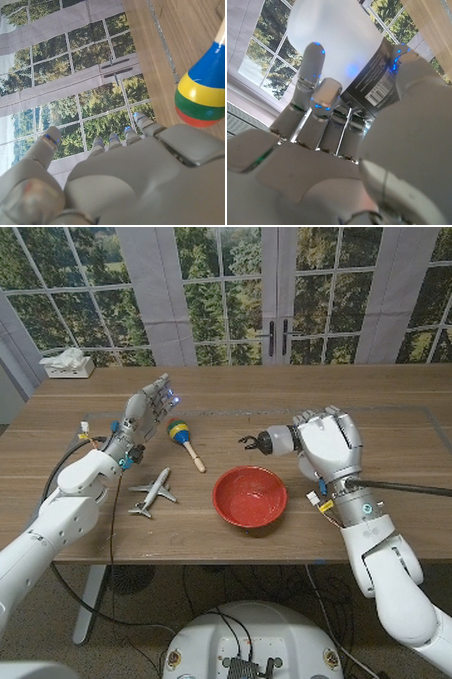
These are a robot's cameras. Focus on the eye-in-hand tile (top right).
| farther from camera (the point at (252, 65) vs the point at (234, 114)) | The point at (234, 114) |
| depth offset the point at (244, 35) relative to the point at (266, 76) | -9 centimetres |
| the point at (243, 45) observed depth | 64 centimetres |
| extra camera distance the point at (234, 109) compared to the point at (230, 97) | 70 centimetres |
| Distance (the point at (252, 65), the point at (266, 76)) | 7 centimetres |
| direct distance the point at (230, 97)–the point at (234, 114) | 84 centimetres |
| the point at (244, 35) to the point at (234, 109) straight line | 112 centimetres |
